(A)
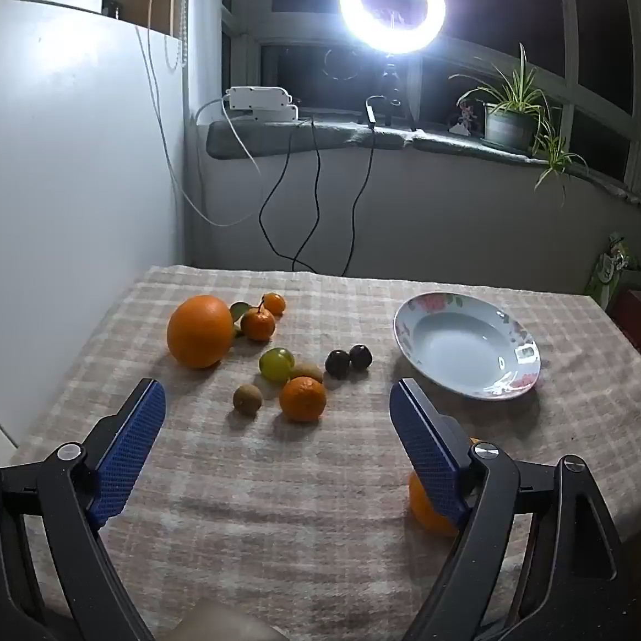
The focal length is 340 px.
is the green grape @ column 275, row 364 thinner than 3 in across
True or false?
True

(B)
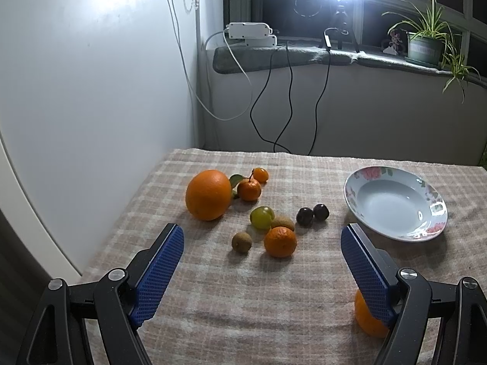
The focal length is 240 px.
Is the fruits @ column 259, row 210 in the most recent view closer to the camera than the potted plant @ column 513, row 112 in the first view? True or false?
True

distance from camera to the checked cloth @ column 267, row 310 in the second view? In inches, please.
8.4 in

